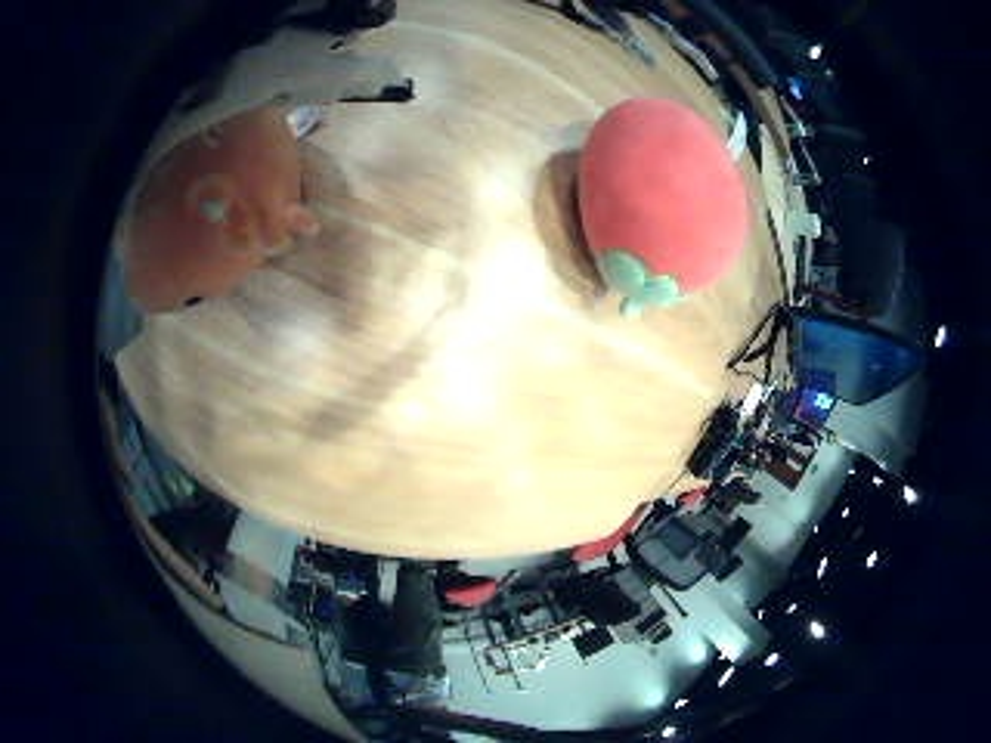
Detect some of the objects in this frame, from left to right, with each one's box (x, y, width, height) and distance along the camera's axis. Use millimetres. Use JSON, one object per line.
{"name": "red strawberry plush toy", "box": [579, 99, 170, 217], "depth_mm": 87}
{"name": "red chair", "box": [678, 486, 31, 22], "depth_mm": 1395}

